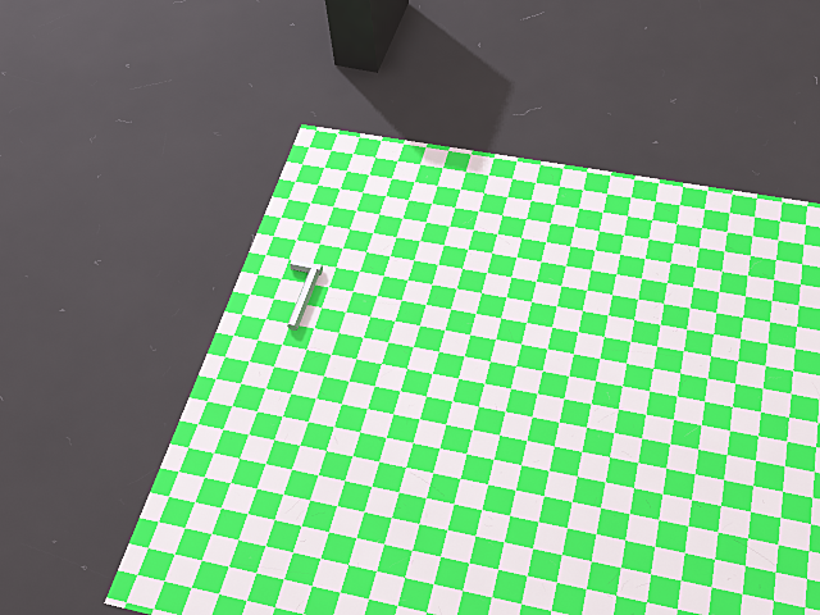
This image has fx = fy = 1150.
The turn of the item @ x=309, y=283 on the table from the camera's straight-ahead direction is 21 degrees.
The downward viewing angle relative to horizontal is 56 degrees.
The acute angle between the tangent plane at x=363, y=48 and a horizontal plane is 90 degrees.
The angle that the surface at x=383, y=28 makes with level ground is 90 degrees.
